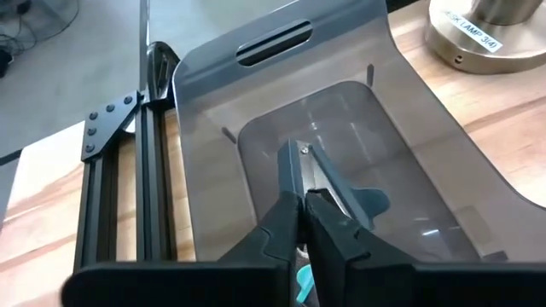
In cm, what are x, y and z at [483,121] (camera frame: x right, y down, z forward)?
(16.7, -2.8, 22.0)

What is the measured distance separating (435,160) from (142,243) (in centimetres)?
23.5

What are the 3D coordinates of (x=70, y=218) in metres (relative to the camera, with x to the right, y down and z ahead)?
(-0.191, 0.059, 0.255)

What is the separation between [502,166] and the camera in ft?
0.646

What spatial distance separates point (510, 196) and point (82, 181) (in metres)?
0.364

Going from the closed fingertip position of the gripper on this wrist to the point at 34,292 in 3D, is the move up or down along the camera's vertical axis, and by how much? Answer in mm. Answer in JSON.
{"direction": "down", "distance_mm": 93}

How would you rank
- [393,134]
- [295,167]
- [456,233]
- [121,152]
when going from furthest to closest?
[121,152] → [393,134] → [456,233] → [295,167]

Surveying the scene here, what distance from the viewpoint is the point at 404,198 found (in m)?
0.201

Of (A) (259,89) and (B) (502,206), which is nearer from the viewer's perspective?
(B) (502,206)

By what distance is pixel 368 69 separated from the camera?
26.2 cm

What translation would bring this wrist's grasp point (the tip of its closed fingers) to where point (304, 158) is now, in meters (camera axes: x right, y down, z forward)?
(0.004, -0.018, 0.024)

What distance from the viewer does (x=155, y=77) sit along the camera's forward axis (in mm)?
282

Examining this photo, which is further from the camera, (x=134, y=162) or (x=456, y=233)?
(x=134, y=162)

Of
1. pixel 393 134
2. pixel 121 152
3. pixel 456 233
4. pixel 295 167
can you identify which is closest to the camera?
pixel 295 167

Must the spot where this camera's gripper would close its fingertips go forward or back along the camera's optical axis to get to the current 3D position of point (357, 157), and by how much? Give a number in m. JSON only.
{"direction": "forward", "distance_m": 0.114}

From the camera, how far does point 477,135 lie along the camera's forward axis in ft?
0.697

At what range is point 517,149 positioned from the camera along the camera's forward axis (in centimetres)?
20.2

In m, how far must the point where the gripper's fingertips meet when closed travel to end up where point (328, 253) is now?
0.039

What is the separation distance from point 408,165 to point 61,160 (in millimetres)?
344

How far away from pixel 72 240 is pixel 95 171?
2.47 inches

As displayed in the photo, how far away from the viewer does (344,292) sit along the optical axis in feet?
0.203

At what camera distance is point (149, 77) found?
0.926 ft

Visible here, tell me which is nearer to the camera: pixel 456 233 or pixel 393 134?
pixel 456 233

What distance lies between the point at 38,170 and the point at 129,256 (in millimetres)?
169

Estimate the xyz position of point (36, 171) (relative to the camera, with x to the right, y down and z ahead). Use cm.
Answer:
(-26.0, 1.7, 29.7)

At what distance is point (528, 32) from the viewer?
0.667 ft

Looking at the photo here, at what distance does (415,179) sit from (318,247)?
0.510 ft
